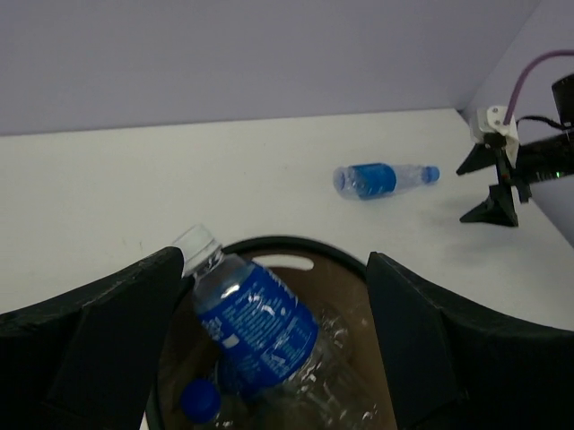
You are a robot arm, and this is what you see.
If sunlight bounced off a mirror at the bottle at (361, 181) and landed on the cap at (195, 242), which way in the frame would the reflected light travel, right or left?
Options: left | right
left
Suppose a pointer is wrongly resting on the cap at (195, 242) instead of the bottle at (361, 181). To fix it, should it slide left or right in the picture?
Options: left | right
right
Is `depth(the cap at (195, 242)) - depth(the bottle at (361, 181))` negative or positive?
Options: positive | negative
negative
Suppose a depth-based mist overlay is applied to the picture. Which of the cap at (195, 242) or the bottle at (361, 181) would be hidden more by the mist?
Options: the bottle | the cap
the bottle
